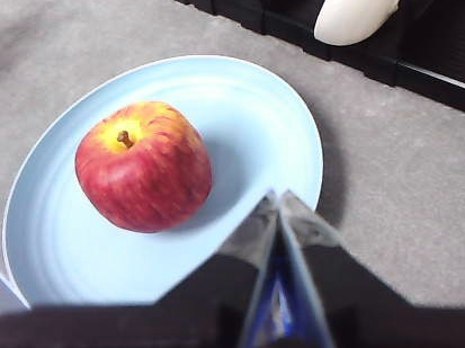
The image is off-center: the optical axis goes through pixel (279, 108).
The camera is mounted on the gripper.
How many mm is the apple from the camera along each axis? The axes are x forward, y left, z up; give signed x, y, z.
(263, 70, -33)
